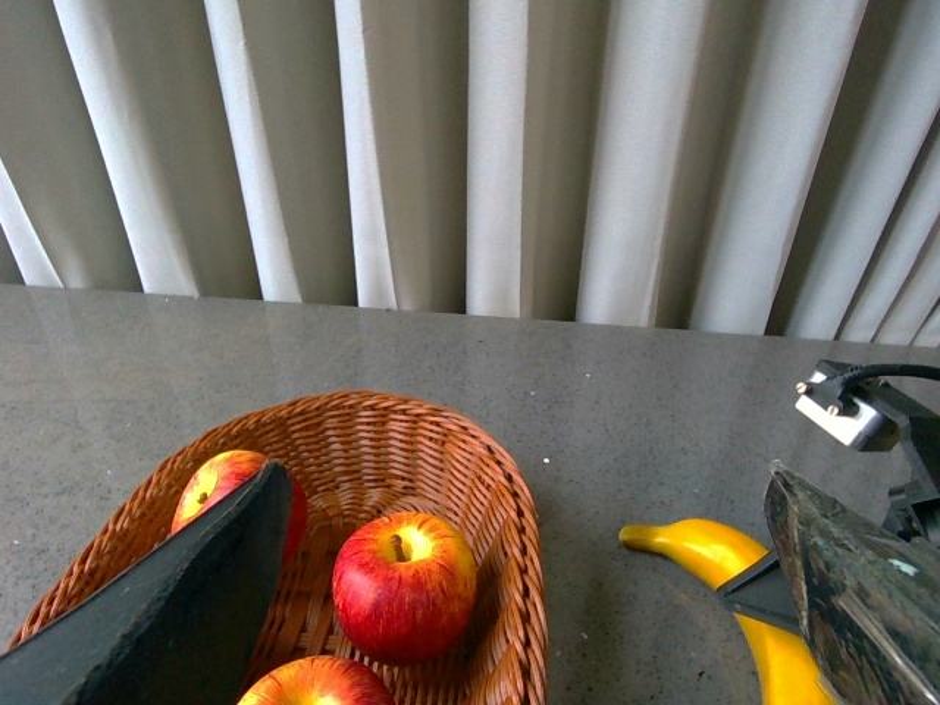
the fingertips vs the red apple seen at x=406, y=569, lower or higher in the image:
Higher.
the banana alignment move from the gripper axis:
Right by 0.143 m, down by 0.218 m.
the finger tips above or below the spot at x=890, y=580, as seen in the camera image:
Above.
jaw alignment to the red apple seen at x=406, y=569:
Left by 0.039 m, down by 0.158 m.
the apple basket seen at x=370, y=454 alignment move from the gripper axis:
Left by 0.080 m, down by 0.206 m.
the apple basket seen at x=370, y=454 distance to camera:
0.430 m.
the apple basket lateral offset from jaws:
Left by 0.080 m.
